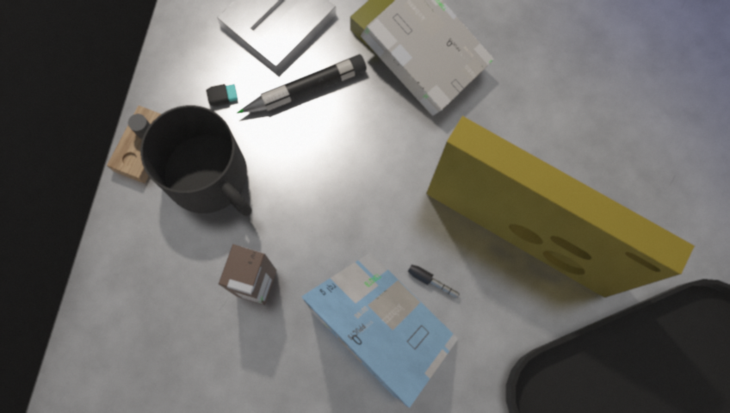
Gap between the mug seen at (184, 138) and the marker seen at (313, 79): 0.025 m
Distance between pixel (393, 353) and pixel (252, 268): 0.134 m
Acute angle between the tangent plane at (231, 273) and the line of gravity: 90°
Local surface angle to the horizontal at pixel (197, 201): 90°
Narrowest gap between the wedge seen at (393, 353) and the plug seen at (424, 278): 0.012 m
